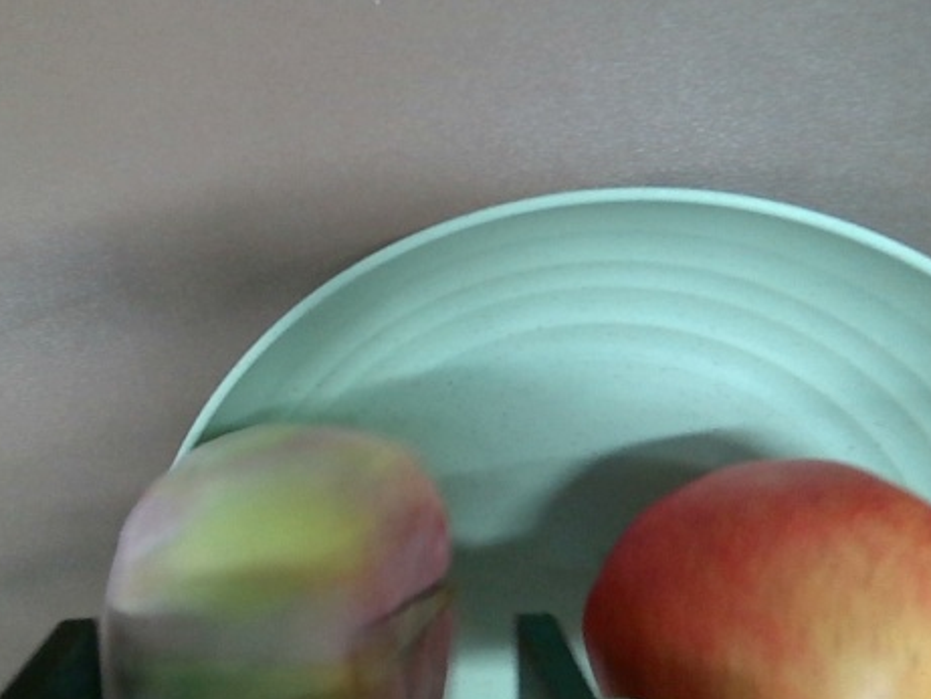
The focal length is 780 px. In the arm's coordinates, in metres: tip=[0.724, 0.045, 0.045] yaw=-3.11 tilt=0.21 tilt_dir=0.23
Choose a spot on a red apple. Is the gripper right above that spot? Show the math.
Red apple: at (800, 617)
Going straight down, the gripper lands at: (309, 639)
Offset right in the picture ≈ 0.088 m
Offset up in the picture ≈ 0.021 m
Picture right, in the arm's axes = (cos(yaw), sin(yaw)) = (cos(-3.11), sin(-3.11)) = (-1.000, -0.032)
Picture up, in the arm's axes = (-sin(yaw), cos(yaw)) = (0.032, -1.000)
Move = offset right * picture right + offset up * picture up = 0.088 * (-1.000, -0.032) + 0.021 * (0.032, -1.000) = (-0.087, -0.024) m
Target = tip + move = (0.724, 0.045) + (-0.087, -0.024) = (0.637, 0.021) m
Distance to move = sqrt((-0.087)^2 + (-0.024)^2) = 0.090 m
Lined up (within 0.02 m)? 0.090 >= 0.02, so no
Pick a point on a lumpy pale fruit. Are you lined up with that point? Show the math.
Lumpy pale fruit: at (285, 647)
Going straight down, the gripper lands at: (309, 639)
Offset right in the picture ≈ 0.005 m (as if seen from straight overhead; perspective puts the point's pixel left of the landing spot)
Offset up in the picture ≈ 0.016 m
Picture right, in the arm's axes = (cos(yaw), sin(yaw)) = (cos(-3.11), sin(-3.11)) = (-1.000, -0.032)
Picture up, in the arm's axes = (-sin(yaw), cos(yaw)) = (0.032, -1.000)
Move = offset right * picture right + offset up * picture up = 0.005 * (-1.000, -0.032) + 0.016 * (0.032, -1.000) = (-0.004, -0.016) m
Target = tip + move = (0.724, 0.045) + (-0.004, -0.016) = (0.720, 0.029) m
Distance to move = sqrt((-0.004)^2 + (-0.016)^2) = 0.016 m
Lined up (within 0.02 m)? 0.016 < 0.02, so yes
